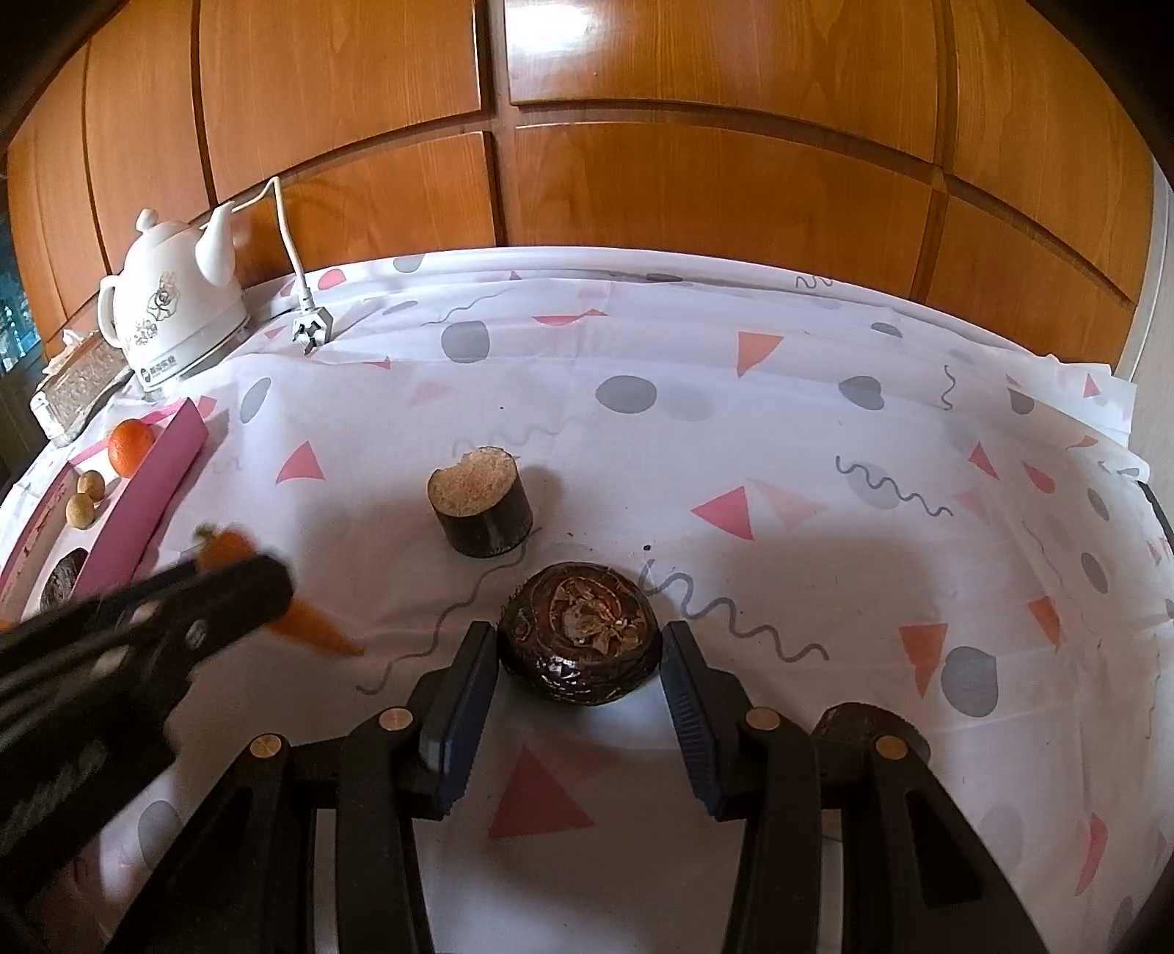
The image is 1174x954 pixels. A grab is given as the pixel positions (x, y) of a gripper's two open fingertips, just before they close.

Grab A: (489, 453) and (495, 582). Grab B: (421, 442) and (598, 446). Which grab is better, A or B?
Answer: A

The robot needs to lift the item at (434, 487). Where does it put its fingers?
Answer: [[409, 531], [554, 497]]

